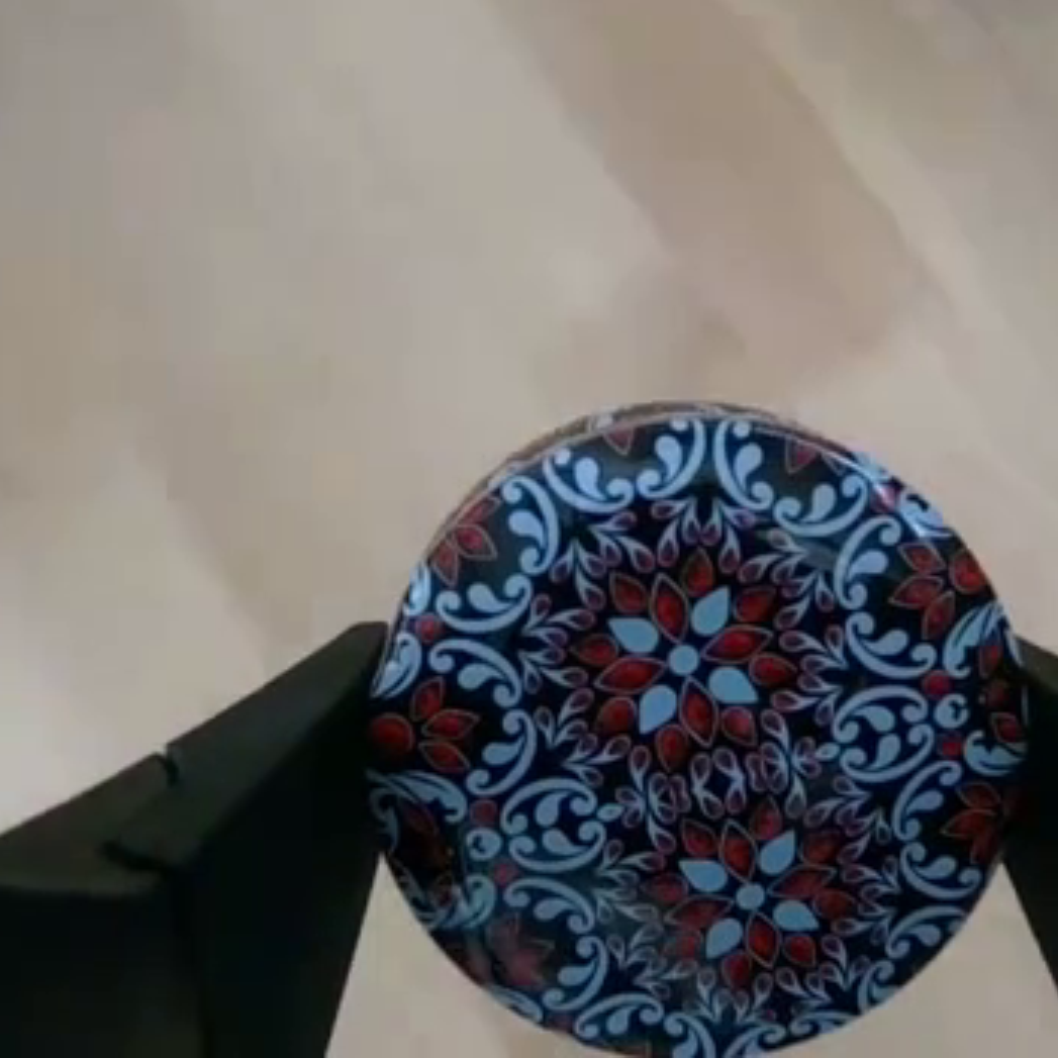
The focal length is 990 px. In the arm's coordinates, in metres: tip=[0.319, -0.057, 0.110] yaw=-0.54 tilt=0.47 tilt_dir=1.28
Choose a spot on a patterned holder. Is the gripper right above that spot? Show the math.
Patterned holder: pixel (689, 723)
Going straight down, the gripper lands at: (694, 676)
Offset right in the picture ≈ 0.000 m
Offset up in the picture ≈ -0.004 m
Picture right, in the arm's axes = (cos(yaw), sin(yaw)) = (cos(-0.54), sin(-0.54)) = (0.858, -0.514)
Picture up, in the arm's axes = (-sin(yaw), cos(yaw)) = (0.514, 0.858)
Move = offset right × picture right + offset up × picture up = 0.000 × (0.858, -0.514) + (-0.004) × (0.514, 0.858) = (-0.002, -0.003) m
New position = tip + move = (0.319, -0.057) + (-0.002, -0.003) = (0.317, -0.060) m
Distance to move = √((-0.002)² + (-0.003)²) = 0.004 m
Lined up (within 0.02 m)? 0.004 < 0.02, so yes
